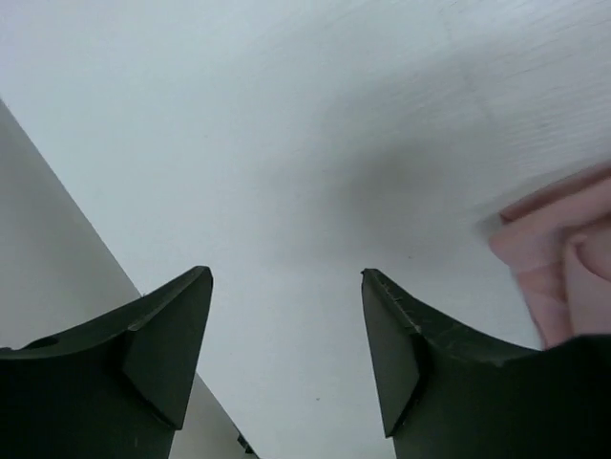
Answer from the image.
Input: Distance of point (571, 191) from the lens?
Output: 0.214 meters
Input: Distance of point (602, 276) from the lens?
Output: 0.214 meters
Input: Distance of point (96, 313) from the lens?
Output: 0.448 meters
